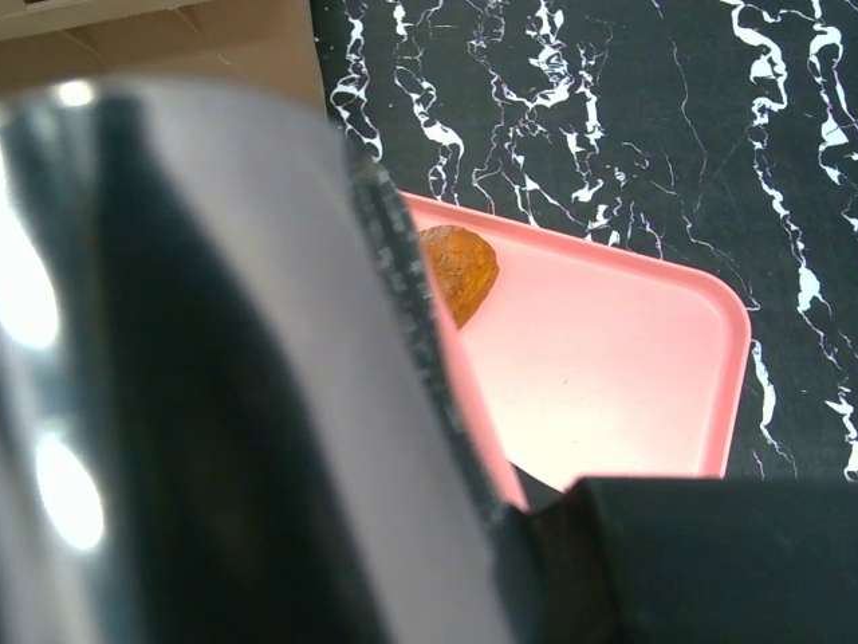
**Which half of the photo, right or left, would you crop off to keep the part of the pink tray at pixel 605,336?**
left

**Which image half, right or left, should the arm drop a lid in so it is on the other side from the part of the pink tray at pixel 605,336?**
left

